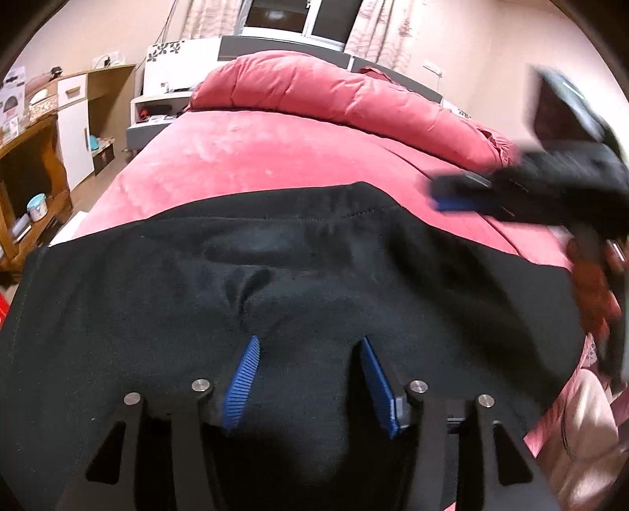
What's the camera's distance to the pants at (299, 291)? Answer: ~13.8cm
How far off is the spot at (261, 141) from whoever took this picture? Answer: ~35.4cm
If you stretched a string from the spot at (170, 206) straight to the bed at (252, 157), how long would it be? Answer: ~14.6cm
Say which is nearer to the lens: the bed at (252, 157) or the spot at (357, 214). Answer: The spot at (357, 214)
